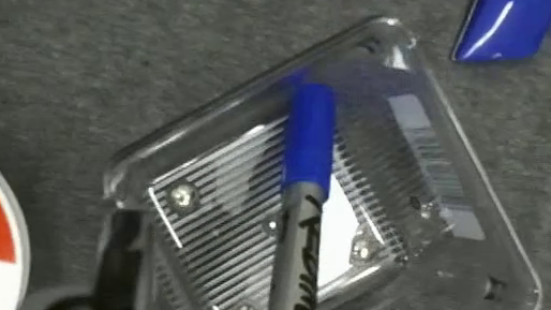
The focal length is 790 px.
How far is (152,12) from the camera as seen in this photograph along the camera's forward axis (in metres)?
0.288

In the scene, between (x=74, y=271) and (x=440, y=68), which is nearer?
(x=74, y=271)

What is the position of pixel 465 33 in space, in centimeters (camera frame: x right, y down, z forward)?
(7.1, -4.6, 30.2)

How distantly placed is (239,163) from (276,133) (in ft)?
0.057

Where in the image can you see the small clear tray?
(449, 289)

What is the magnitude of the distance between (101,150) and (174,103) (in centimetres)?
3.2

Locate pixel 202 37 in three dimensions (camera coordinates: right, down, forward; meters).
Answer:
(-0.028, -0.044, 0.291)

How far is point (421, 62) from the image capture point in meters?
0.220

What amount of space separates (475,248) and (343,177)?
0.192 ft

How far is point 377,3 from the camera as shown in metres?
0.303

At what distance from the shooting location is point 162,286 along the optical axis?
0.926ft

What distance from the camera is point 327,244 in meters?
0.294

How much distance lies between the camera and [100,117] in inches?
11.18

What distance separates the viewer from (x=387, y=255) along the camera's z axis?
298mm

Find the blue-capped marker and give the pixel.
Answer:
(297, 274)

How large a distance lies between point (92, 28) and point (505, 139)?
163 millimetres

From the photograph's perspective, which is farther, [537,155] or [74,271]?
[537,155]

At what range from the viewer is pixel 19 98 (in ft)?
0.915
